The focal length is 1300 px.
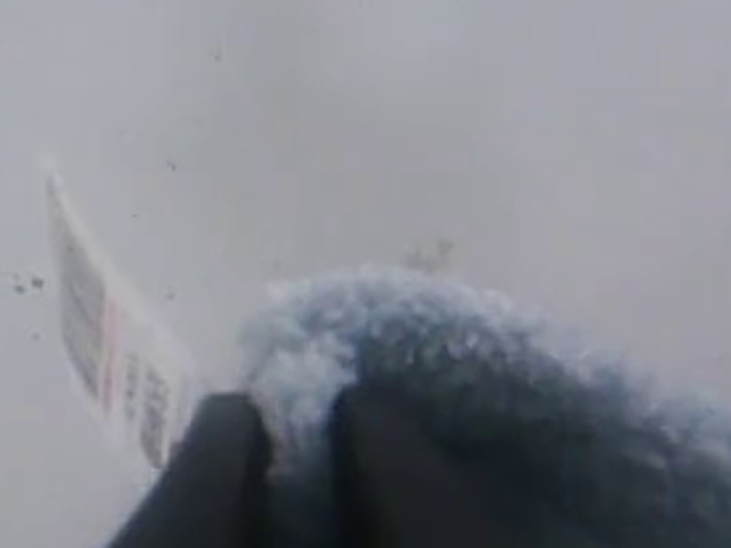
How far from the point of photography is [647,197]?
30.08 inches

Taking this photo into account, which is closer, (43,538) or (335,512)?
(335,512)

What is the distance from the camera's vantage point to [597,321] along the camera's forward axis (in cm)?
77.7

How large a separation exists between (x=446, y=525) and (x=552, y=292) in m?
0.677

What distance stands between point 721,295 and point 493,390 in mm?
690

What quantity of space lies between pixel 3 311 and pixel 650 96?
37.5cm

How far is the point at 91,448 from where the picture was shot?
68.0 cm

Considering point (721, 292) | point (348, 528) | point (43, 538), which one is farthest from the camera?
point (721, 292)

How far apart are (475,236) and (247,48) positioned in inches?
6.76

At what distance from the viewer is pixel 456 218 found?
0.725 meters

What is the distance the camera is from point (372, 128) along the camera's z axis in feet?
2.269

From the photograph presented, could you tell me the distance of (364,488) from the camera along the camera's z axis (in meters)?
0.096

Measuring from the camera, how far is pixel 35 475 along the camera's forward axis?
2.205 feet

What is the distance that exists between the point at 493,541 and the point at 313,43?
23.40 inches

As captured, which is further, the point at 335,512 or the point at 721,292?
the point at 721,292

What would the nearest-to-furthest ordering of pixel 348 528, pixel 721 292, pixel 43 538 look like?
pixel 348 528 < pixel 43 538 < pixel 721 292

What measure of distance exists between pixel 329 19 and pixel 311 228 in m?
0.111

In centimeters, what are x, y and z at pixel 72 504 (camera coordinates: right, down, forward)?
(-15.3, 12.0, 68.4)

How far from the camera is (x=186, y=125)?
0.654 metres

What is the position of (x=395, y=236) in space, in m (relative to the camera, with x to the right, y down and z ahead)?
(0.017, -0.020, 0.715)

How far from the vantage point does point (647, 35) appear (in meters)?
0.732

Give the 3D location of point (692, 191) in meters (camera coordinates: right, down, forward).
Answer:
(0.191, -0.049, 0.774)
